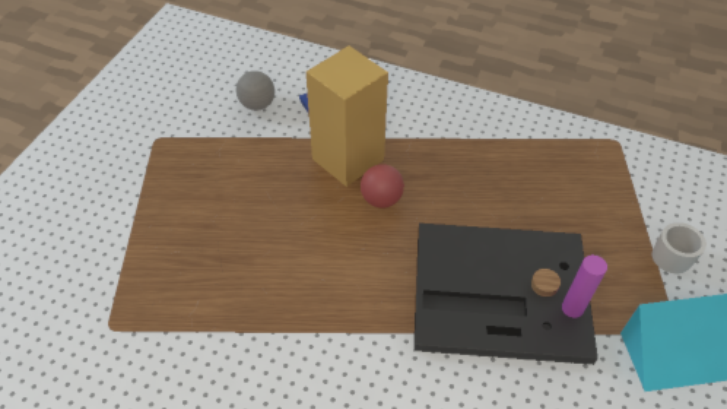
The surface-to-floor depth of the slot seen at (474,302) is 0.7 cm.
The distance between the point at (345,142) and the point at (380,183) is 4.7 cm.
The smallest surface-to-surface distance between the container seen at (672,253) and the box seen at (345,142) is 25.7 cm.
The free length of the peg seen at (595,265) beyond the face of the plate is 6.3 cm.
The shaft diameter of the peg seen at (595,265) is 1.8 cm.
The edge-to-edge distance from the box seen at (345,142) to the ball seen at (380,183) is 1.5 cm.
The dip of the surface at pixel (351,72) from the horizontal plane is 0°.
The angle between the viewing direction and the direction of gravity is 39°.
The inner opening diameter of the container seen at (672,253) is 2.9 cm.
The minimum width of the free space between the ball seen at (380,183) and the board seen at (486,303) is 2.9 cm.
